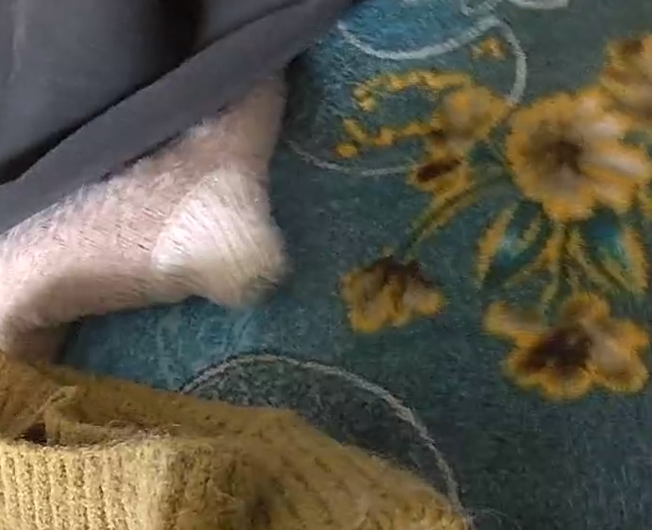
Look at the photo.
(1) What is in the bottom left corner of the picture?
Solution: It is a mustard-yellow ribbed knit, like part of a sweater.
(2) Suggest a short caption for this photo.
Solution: Clothes on a teal floral fabric
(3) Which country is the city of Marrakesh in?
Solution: Morocco
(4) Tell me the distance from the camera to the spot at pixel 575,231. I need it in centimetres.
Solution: approximately 14.1 centimeters
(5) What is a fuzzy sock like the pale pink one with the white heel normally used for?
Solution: It is worn on the foot to keep it warm.
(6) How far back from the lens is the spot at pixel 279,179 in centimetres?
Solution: approximately 21.1 centimeters
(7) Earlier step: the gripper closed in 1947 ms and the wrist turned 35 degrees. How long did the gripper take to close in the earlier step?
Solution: 1947 ms
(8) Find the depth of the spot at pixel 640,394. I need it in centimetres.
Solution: approximately 11.6 centimeters
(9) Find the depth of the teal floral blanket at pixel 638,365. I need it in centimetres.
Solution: approximately 11.9 centimeters
